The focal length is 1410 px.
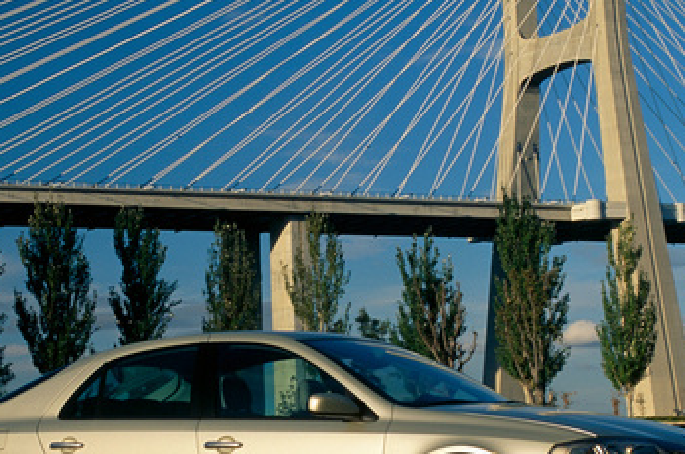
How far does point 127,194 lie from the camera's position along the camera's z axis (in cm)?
5273

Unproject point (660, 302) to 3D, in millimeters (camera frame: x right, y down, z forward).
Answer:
(11316, 2698, 50269)

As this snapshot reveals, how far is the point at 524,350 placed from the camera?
1678 inches

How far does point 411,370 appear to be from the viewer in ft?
26.7

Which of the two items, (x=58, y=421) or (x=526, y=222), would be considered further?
(x=526, y=222)

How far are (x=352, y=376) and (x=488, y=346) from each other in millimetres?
46963

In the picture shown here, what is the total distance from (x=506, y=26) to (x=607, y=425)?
44.3 metres

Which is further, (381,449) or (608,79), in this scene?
(608,79)

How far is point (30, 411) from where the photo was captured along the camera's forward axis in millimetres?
8349

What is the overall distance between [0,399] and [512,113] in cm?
4266

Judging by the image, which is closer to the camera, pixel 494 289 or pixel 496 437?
pixel 496 437

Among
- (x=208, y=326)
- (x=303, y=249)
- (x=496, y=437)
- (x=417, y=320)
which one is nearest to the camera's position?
(x=496, y=437)

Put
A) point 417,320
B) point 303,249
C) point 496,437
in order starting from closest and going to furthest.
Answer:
1. point 496,437
2. point 417,320
3. point 303,249

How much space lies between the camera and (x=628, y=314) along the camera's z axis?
44156 mm

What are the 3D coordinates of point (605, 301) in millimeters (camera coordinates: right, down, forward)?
(8355, 2349, 44917)

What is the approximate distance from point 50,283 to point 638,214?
67.1 feet

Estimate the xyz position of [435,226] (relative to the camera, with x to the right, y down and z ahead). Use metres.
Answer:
(3.93, -0.05, 59.55)

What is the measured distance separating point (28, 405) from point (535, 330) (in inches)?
1367

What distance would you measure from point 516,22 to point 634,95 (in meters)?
5.15

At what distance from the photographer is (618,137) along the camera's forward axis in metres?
48.5

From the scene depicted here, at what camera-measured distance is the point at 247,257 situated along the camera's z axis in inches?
1934

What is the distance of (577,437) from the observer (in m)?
7.06

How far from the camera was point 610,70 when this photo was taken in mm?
47403
